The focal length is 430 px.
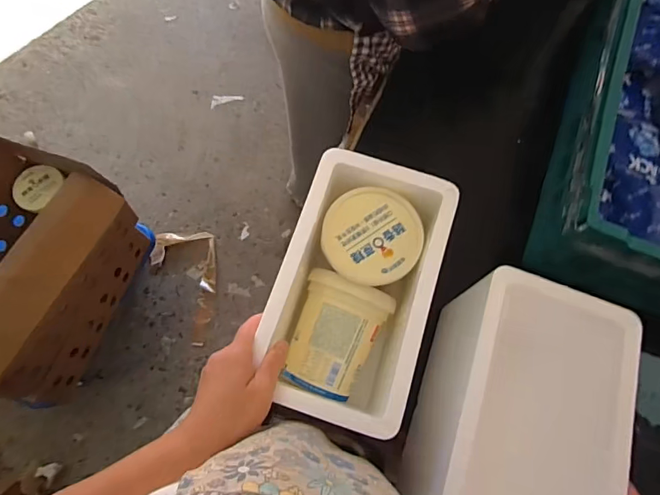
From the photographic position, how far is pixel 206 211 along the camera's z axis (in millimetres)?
1523

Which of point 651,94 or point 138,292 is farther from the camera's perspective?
point 138,292

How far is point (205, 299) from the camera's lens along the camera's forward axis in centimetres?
142.7

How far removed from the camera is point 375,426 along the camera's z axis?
1.372 ft

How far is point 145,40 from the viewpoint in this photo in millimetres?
1689

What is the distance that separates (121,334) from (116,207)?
0.545 m

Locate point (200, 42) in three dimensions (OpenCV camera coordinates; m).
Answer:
(-0.505, -0.799, 1.688)

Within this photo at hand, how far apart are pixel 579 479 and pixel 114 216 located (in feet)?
3.290

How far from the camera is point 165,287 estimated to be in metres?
1.448

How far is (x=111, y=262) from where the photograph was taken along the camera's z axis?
3.559ft

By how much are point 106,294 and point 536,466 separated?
41.25 inches

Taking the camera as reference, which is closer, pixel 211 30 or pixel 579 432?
pixel 579 432

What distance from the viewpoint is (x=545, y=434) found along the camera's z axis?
1.501 ft

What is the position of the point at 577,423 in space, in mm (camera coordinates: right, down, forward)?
(252, 179, 440)

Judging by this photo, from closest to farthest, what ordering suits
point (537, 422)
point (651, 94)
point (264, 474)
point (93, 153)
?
point (264, 474), point (537, 422), point (651, 94), point (93, 153)

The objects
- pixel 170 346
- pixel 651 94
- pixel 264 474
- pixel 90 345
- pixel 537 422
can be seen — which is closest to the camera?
pixel 264 474

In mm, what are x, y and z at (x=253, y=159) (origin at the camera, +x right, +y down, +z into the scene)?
(-280, -324, 1591)

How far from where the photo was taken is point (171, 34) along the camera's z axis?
1693 millimetres

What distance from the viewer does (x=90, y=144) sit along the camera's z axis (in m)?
1.577

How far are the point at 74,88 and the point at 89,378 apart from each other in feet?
3.547

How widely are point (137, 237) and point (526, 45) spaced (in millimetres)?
1038

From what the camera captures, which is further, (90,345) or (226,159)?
(226,159)

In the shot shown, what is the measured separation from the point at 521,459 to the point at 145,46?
72.25 inches
